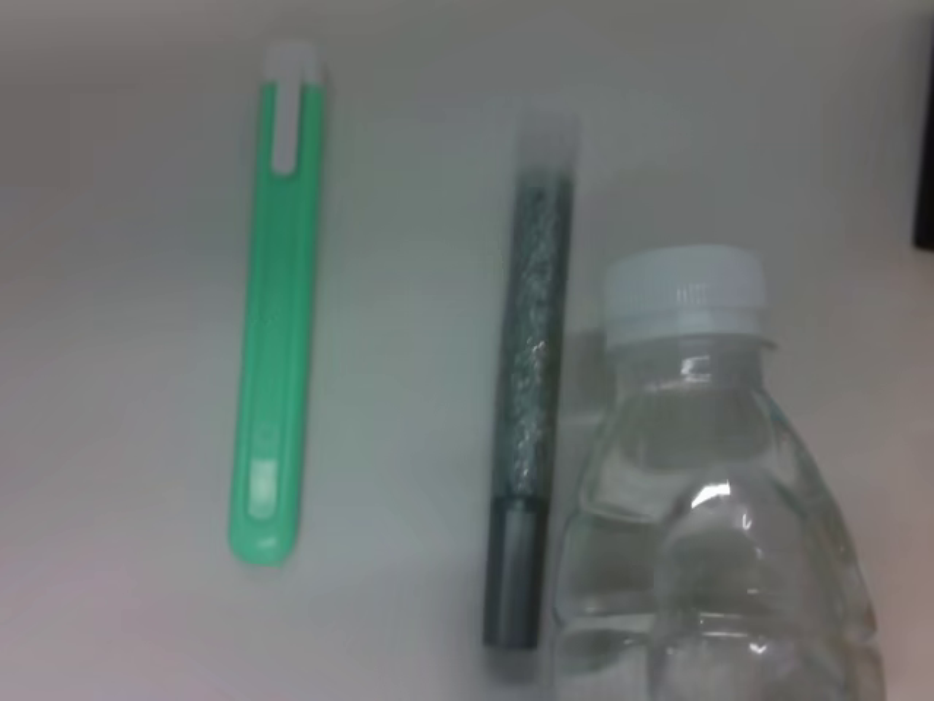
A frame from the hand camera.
Range to the green art knife @ (276, 322)? No need to be exact. Answer in a sentence.
The green art knife @ (276, 322) sits 216 millimetres from the camera.
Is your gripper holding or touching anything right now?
No gripper is visible in the view, and nothing appears to be held.
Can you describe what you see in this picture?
A slim green object with a white clip and a dark, glittery pen-like tube lie on a pale surface beside a clear plastic bottle with a white cap, with part of a black object at the right edge.
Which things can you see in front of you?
I can see a green object with a white clip, a dark glittery pen-like tube, a clear bottle with a white cap, and part of a black object.
What would you say the width of the green art knife @ (276, 322) is? No need to be exact. Answer in a sentence.
The span of the green art knife @ (276, 322) from edge to edge is 17 millimetres.
